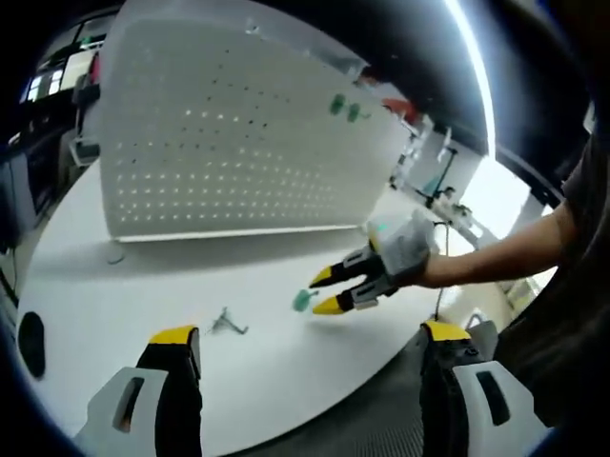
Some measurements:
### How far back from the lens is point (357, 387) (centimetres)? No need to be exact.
I'd say 22cm.

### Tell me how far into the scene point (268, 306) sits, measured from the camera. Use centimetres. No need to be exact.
I'd estimate 30cm.

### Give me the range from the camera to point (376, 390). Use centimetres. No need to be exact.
22cm, roughly.

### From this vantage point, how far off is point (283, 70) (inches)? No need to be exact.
It's roughly 10in from the lens.

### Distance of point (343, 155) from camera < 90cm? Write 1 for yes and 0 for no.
1

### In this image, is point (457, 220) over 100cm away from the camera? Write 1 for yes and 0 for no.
1

